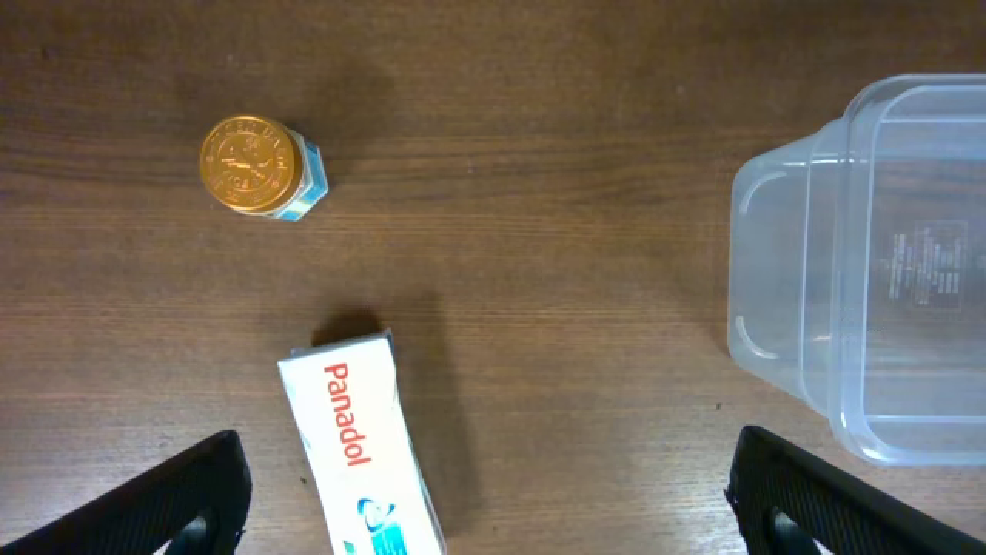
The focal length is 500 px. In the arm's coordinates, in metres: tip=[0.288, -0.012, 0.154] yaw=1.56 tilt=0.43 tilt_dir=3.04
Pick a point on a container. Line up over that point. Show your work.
Container: pixel (857, 256)
Spot straight below the gripper: (480, 334)
Offset right in the image ≈ 0.127 m
Offset up in the image ≈ 0.040 m
Image right, in the arm's axes = (cos(yaw), sin(yaw)) = (cos(1.56), sin(1.56)) = (0.011, 1.000)
Image up, in the arm's axes = (-sin(yaw), cos(yaw)) = (-1.000, 0.011)
Move = offset right × image right + offset up × image up = 0.127 × (0.011, 1.000) + 0.040 × (-1.000, 0.011) = (-0.039, 0.127) m
Goal = tip + move = (0.288, -0.012) + (-0.039, 0.127) = (0.249, 0.115) m
Distance to move = √((-0.039)² + 0.127²) = 0.133 m
Lined up already (within 0.02 m)? 0.133 ≥ 0.02, so no
